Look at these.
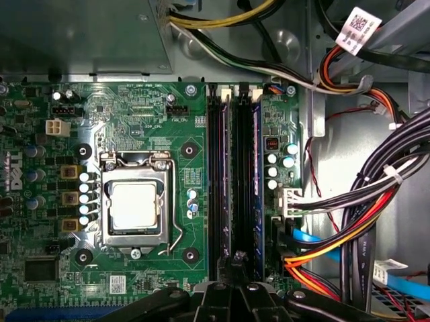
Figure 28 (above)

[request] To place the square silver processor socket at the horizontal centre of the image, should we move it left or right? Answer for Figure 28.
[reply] right
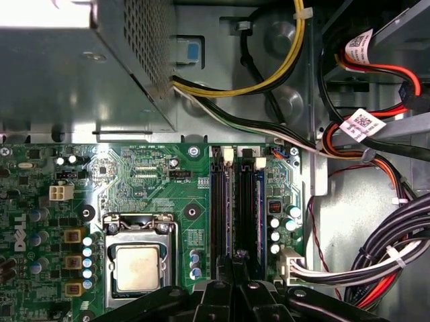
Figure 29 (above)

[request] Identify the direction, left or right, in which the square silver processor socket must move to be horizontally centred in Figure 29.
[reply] right
